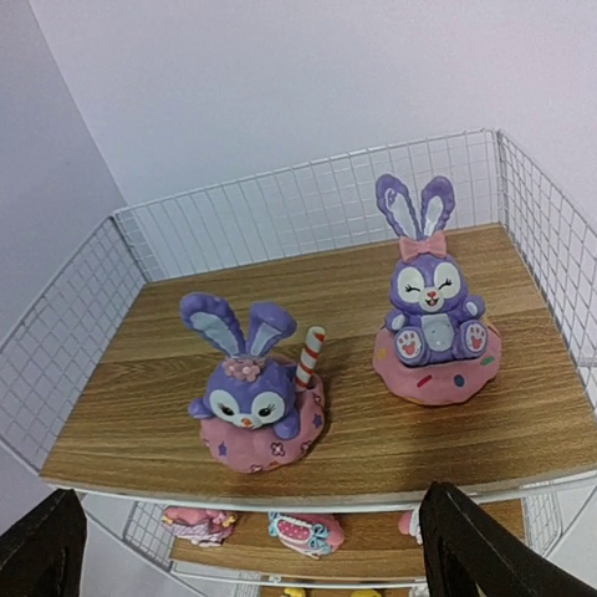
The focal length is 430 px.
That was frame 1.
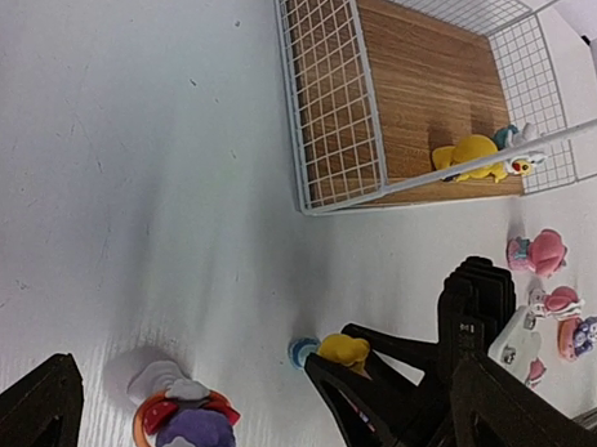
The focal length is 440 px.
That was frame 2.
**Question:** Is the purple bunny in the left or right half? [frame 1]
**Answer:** right

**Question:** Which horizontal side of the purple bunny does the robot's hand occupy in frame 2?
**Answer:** right

